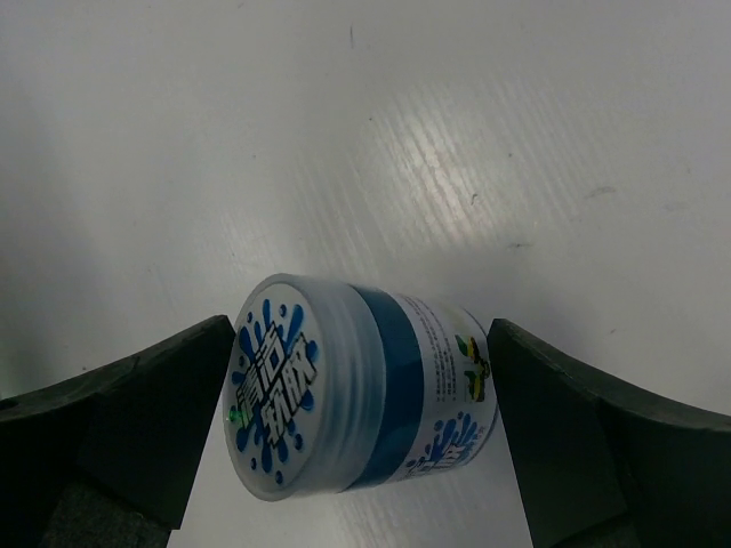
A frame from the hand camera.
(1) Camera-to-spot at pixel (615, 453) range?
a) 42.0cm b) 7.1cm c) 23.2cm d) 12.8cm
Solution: b
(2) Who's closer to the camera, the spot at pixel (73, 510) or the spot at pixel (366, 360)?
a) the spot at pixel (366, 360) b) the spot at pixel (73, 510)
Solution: b
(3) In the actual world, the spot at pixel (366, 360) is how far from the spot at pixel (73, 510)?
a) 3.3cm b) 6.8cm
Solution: b
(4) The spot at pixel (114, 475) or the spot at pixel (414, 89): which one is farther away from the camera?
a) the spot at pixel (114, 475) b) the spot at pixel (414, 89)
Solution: b
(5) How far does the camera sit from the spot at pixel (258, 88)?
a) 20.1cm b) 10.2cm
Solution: a
